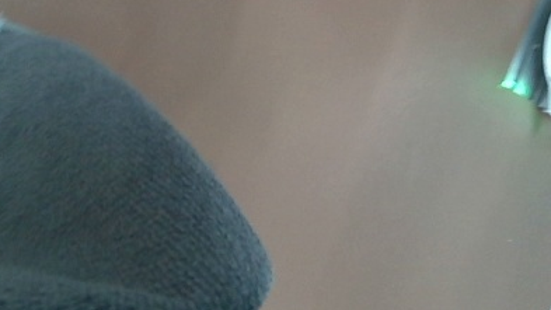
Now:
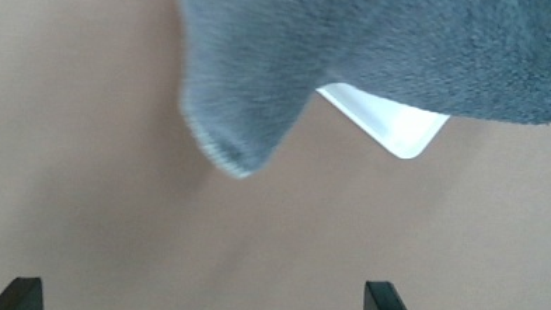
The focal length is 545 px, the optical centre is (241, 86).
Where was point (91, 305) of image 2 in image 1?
out of view
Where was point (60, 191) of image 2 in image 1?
out of view
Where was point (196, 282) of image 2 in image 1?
out of view
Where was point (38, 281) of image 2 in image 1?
on the gripper
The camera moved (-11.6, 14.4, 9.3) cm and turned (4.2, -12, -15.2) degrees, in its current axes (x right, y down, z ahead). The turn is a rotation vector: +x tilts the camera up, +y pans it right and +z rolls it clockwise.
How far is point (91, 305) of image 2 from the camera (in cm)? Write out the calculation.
Match in image 1: out of view, so can't triangulate
Estimated depth ≈ 27.3 cm
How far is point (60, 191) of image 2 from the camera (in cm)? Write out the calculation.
Match in image 1: out of view, so can't triangulate
Estimated depth ≈ 25.8 cm
